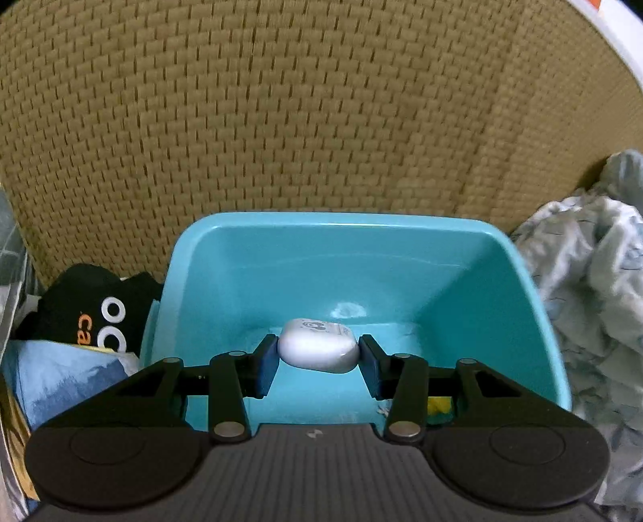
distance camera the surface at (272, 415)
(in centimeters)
26.5 cm
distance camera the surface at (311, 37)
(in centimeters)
17.8 cm
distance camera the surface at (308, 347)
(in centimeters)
12.6 cm
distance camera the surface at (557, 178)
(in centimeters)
31.0 cm
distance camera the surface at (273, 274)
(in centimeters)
23.6 cm
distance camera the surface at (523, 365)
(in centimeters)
18.3 cm
